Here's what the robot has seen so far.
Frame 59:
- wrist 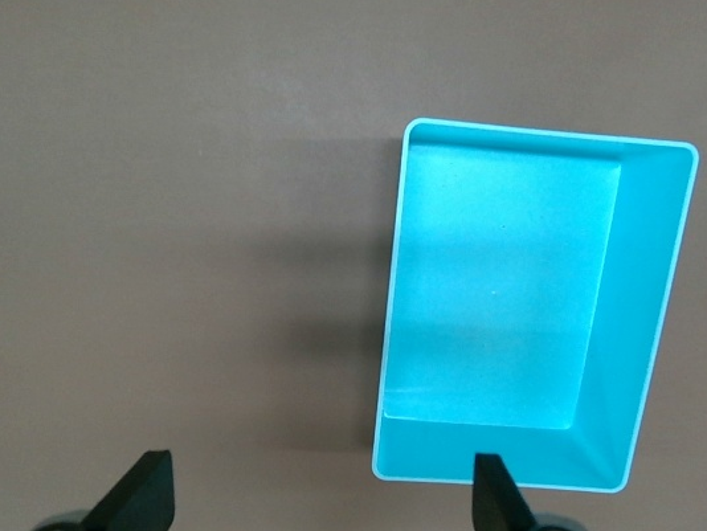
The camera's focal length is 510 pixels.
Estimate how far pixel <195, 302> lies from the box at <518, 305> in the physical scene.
Approximately 13.3 inches.
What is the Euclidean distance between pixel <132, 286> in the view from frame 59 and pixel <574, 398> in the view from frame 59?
That's roughly 19.3 inches.
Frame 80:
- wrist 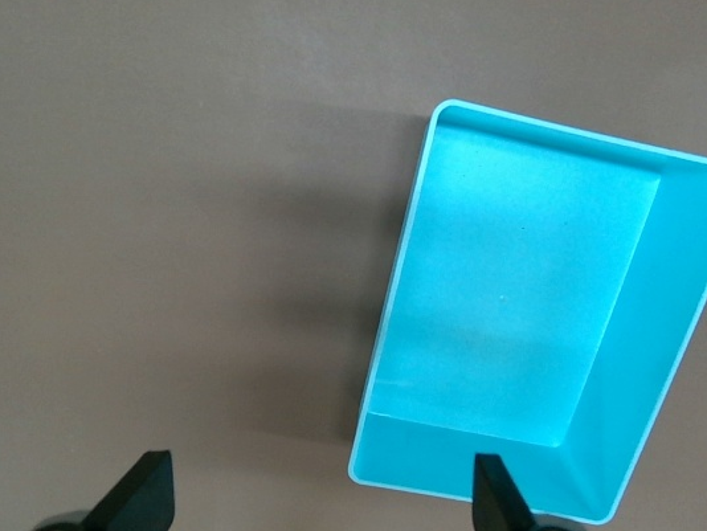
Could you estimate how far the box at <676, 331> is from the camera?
15.9 inches.
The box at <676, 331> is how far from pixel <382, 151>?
roughly 11.3 inches
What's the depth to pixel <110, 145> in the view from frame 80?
18.4 inches.
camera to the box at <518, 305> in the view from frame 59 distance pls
Around 21.1 inches.
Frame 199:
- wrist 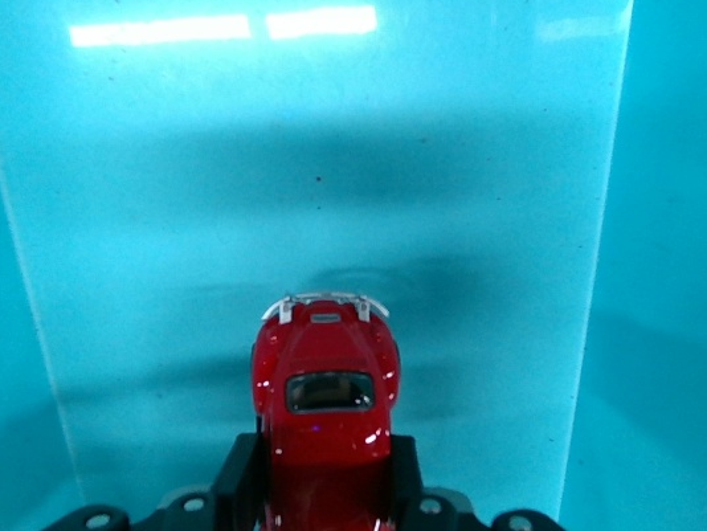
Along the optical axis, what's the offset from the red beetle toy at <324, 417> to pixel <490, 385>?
by 3.1 inches
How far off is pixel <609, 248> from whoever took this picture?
Looks like 7.6 inches.
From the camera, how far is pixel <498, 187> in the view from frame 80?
The camera is 18.4 inches from pixel <498, 187> in the view from frame 80.
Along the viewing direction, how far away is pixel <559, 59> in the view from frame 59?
The camera is 19.5 inches from pixel <559, 59> in the view from frame 59.
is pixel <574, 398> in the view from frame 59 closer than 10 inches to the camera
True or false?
False.
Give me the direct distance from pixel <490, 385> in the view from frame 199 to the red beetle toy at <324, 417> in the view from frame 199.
It comes to 4.1 inches.
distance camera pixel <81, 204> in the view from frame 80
It's roughly 18.9 inches from the lens.
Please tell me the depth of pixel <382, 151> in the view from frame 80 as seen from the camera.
It's roughly 18.3 inches from the lens.
